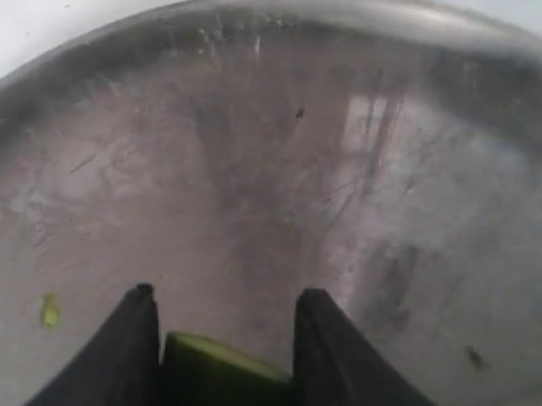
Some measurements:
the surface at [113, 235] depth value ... 17.8 cm
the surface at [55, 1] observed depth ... 21.0 cm
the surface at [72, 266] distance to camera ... 17.5 cm
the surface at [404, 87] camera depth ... 19.0 cm
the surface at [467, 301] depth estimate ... 16.6 cm
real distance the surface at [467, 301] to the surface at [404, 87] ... 6.5 cm
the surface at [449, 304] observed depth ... 16.6 cm
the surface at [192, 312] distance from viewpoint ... 16.9 cm
